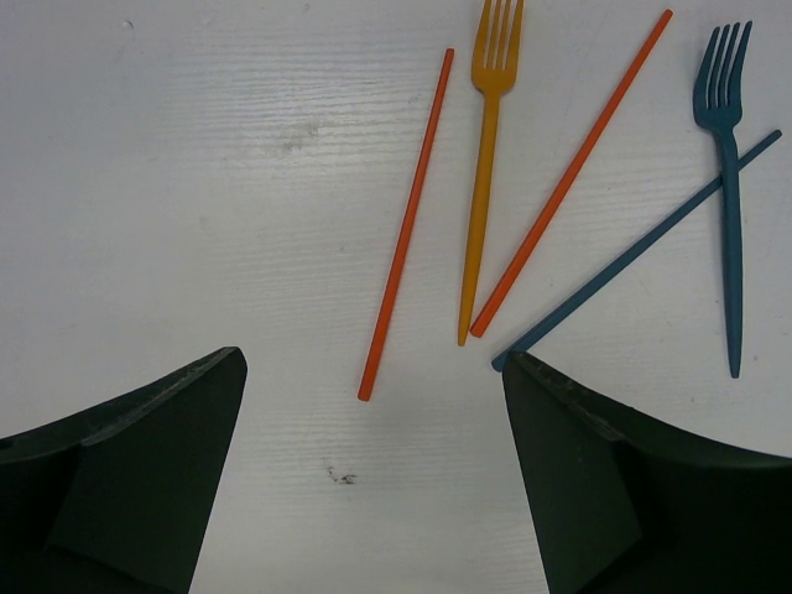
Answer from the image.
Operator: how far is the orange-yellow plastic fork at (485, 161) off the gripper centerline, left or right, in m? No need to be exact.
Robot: right 0.05 metres
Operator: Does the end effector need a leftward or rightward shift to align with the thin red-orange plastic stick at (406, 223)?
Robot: right
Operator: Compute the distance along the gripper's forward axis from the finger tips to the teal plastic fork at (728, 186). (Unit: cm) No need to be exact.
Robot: about 12 centimetres
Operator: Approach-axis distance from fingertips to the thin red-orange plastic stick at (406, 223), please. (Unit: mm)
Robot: about 112 millimetres
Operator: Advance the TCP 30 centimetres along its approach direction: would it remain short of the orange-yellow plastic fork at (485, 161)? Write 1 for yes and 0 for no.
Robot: 0
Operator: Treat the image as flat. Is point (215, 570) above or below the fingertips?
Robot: below
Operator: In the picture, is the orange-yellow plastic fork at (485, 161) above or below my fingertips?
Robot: above
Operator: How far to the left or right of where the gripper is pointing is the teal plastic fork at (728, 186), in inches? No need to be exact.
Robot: right 7 inches
